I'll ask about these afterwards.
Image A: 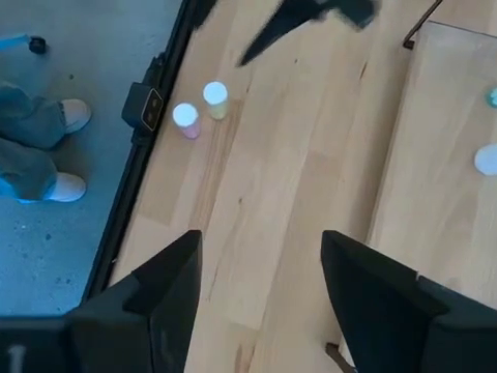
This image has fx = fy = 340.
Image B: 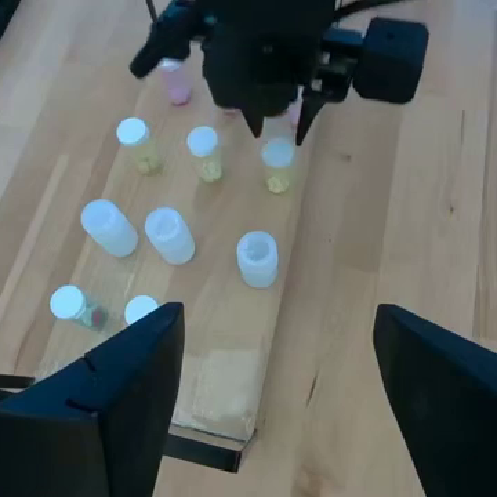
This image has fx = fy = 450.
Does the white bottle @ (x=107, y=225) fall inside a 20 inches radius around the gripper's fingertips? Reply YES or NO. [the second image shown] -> YES.
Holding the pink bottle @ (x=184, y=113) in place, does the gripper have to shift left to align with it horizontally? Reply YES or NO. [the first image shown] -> YES.
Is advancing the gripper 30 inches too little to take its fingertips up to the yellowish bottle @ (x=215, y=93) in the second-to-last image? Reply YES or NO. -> NO.
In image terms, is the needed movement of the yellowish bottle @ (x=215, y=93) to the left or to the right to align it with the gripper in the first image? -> Right.
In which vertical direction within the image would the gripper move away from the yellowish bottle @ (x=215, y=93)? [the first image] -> Down.
